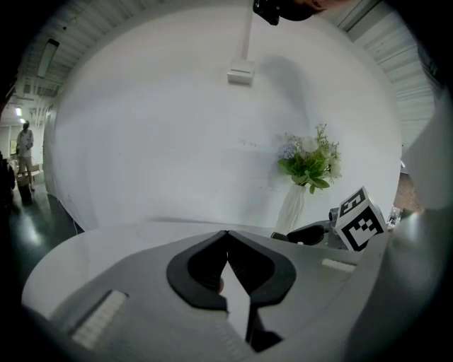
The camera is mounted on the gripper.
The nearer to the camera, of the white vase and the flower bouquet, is the flower bouquet.
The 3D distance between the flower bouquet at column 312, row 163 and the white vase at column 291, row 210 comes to 14.6 cm.
